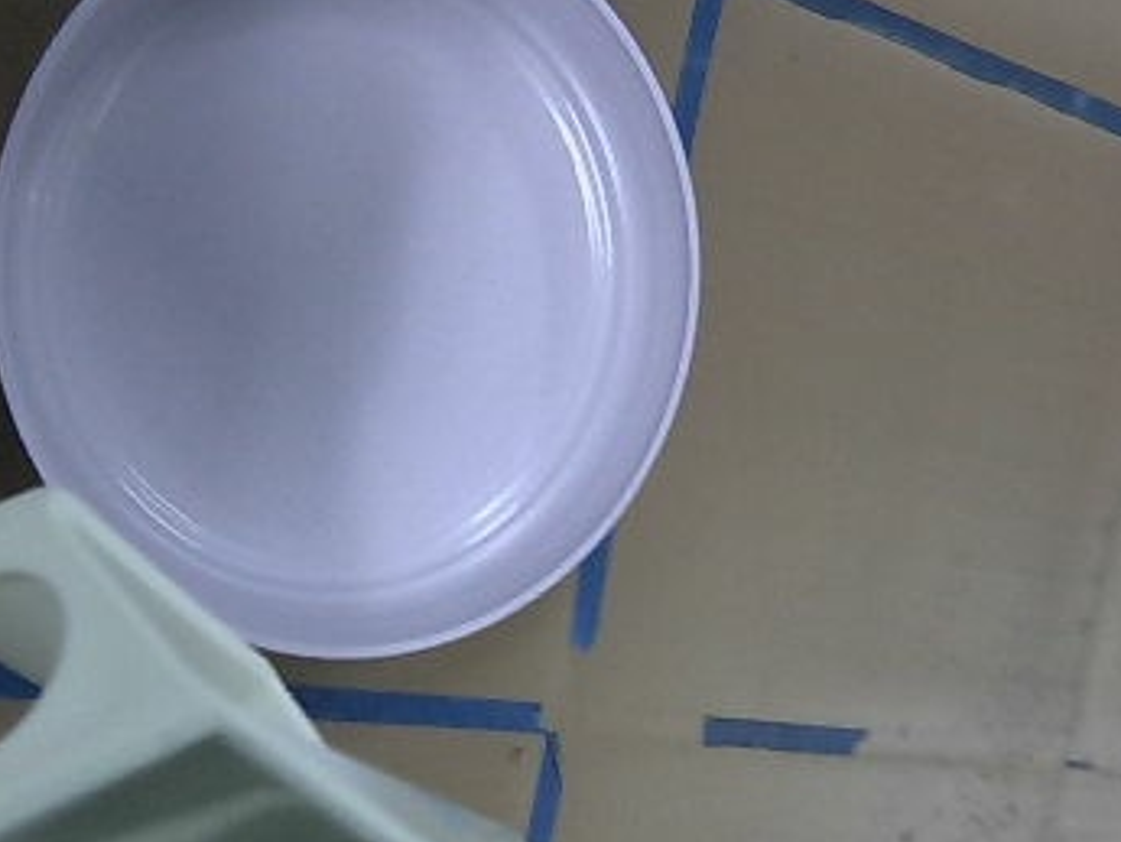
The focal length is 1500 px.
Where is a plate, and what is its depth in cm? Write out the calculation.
Location: (342, 261)
Endpoints: (62, 26), (638, 482)
Size in the image = sqrt((638 - 62)**2 + (482 - 26)**2) = 735 px
Physical size ~ 19.7 cm
Distance from the camera = focal length * physical size / size in the image = 1500 * 19.7 / 735 = 40.2 cm
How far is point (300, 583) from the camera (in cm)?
40.6
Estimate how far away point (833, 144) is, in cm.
48.7
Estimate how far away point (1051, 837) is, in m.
0.597
